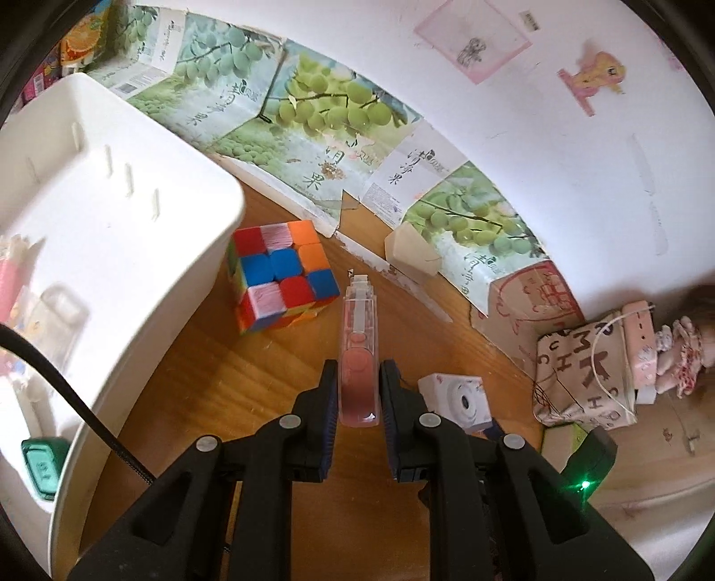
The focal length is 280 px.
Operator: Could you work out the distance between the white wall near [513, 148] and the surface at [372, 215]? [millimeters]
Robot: Around 164 millimeters.
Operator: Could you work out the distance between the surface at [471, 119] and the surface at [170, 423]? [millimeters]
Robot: Around 335 millimeters.
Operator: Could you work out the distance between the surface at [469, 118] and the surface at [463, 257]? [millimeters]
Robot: Around 182 millimeters.
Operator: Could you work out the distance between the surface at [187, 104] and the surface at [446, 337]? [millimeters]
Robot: Around 394 millimeters.
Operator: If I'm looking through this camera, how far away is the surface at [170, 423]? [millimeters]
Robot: It's roughly 132 millimeters from the lens.
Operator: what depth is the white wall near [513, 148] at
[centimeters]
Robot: That's 19.9 centimeters.
